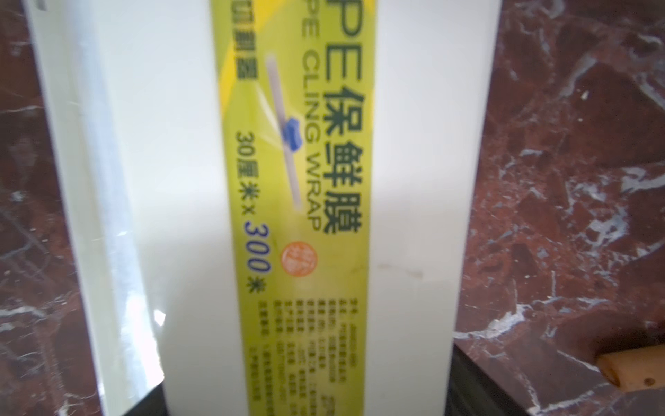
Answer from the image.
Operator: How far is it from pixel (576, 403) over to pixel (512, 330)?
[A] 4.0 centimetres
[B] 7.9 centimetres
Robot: B
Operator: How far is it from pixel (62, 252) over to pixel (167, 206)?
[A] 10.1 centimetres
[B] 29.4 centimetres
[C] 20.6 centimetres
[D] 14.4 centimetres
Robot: B
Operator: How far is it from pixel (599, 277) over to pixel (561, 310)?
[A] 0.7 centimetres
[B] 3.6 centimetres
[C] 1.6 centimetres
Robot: B
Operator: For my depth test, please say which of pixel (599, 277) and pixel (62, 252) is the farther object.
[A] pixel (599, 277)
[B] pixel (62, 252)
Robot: B
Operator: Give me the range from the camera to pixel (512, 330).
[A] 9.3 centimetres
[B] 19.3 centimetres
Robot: B
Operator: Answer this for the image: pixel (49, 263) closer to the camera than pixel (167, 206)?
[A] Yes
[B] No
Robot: B
